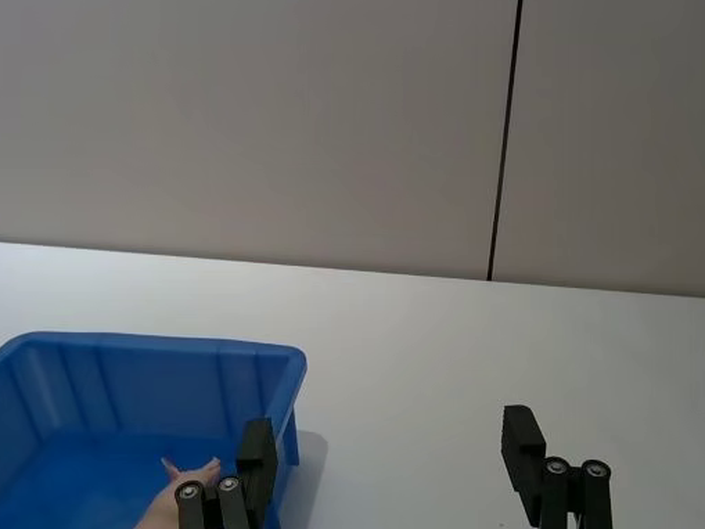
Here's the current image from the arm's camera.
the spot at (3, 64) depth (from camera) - 0.550 m
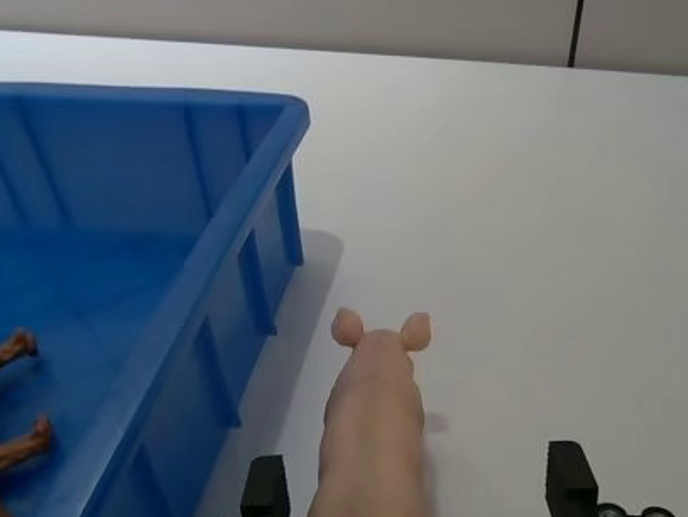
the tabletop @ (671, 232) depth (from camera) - 0.315 m
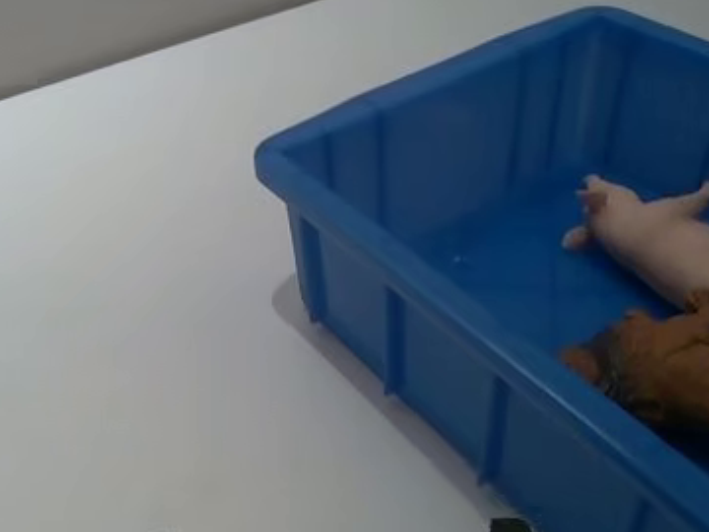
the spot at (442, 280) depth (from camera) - 0.206 m
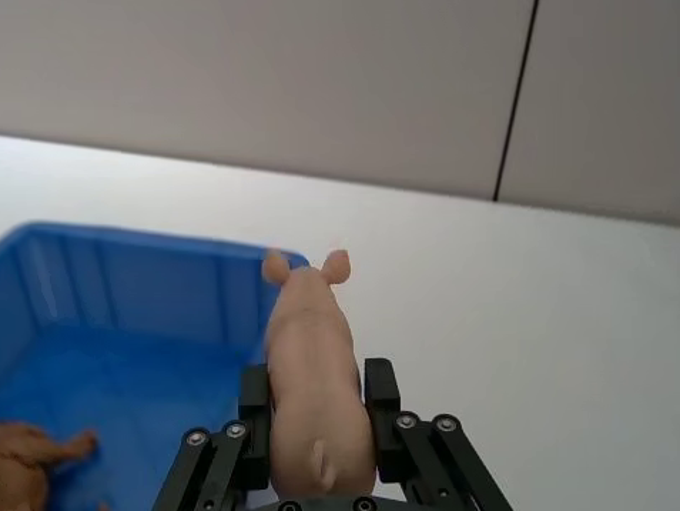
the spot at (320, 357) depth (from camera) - 0.166 m
